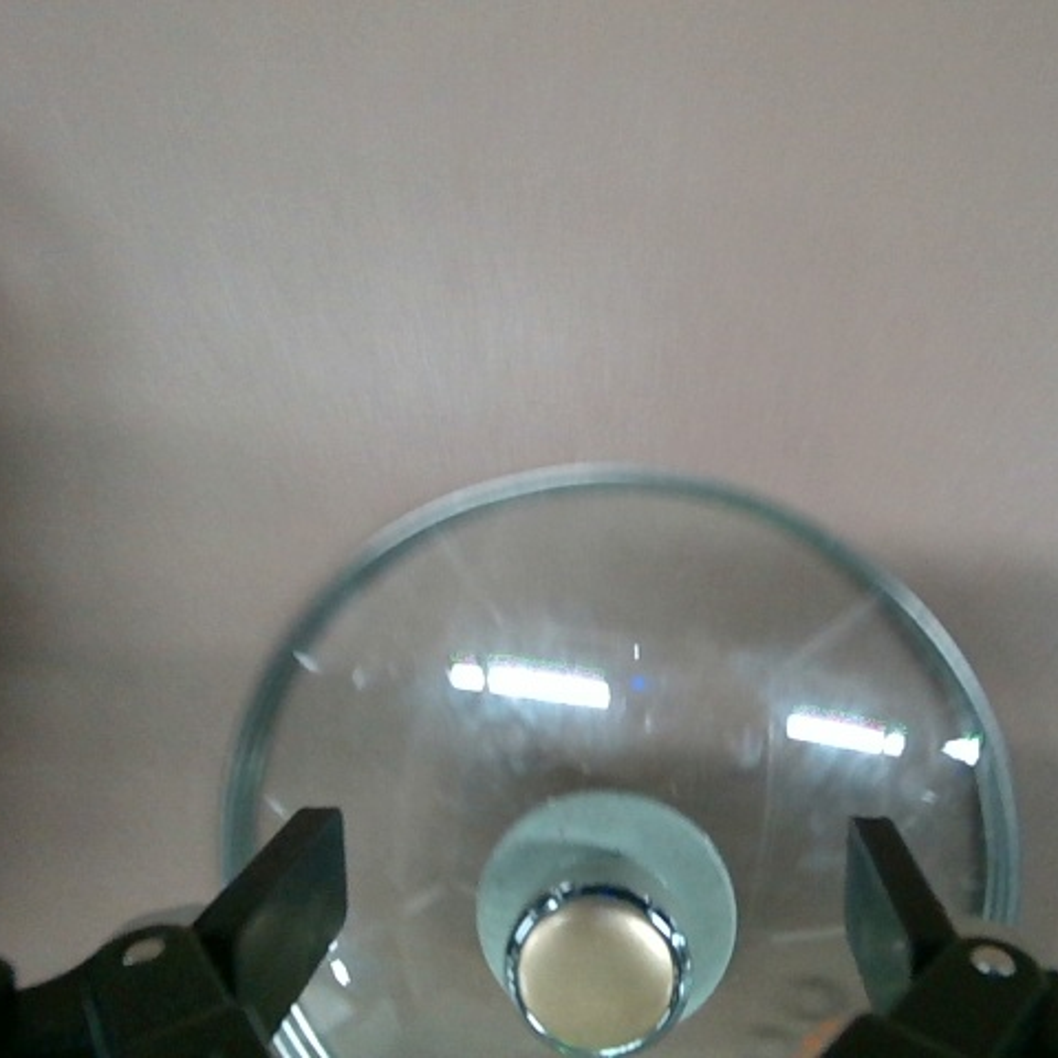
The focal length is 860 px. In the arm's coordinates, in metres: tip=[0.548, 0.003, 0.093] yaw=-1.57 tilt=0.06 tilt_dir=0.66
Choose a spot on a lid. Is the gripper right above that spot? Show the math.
Lid: at (596, 704)
Spot straight below the gripper: (630, 730)
Offset right in the image ≈ -0.010 m
Offset up in the image ≈ 0.008 m
Image right, in the arm's axes = (cos(yaw), sin(yaw)) = (cos(-1.57), sin(-1.57)) = (0.001, -1.000)
Image up, in the arm's axes = (-sin(yaw), cos(yaw)) = (1.000, 0.001)
Move = offset right × image right + offset up × image up = -0.010 × (0.001, -1.000) + 0.008 × (1.000, 0.001) = (0.008, 0.010) m
New position = tip + move = (0.548, 0.003) + (0.008, 0.010) = (0.556, 0.013) m
Length of the move = √(0.008² + 0.010²) = 0.013 m
Lined up (within 0.02 m)? 0.013 < 0.02, so yes
